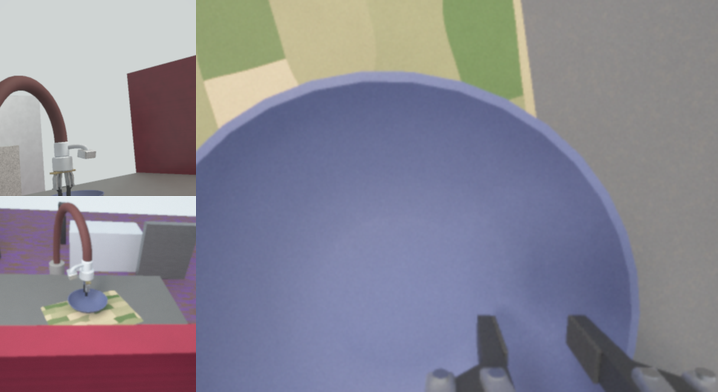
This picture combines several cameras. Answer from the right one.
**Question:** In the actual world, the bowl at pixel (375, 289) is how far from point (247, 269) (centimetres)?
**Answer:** 6 cm

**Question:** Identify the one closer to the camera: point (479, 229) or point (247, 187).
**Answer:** point (247, 187)

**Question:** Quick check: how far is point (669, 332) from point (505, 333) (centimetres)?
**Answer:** 9 cm

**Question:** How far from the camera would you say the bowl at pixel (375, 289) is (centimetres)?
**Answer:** 16 cm

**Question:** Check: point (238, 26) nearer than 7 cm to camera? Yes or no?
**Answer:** no

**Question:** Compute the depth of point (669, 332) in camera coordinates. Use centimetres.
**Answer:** 18 cm

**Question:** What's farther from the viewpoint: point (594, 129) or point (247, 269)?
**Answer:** point (594, 129)

